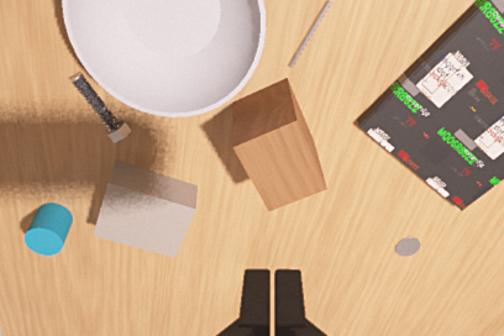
Image vertical correction to aim the gripper at the block @ (276, 146): up
L/R offset from the jaws to the bowl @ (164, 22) (cm; count left as positive): +7.1
the bolt lateral position vs fingertips (cm; positive means left): +12.2
the block @ (146, 209) side relative to gripper (left/right): left
sideways and up-down gripper shift to the driver bit (cm; count left and up as positive): [-2.4, +7.8]
fingertips to the cylinder (cm): 27.5
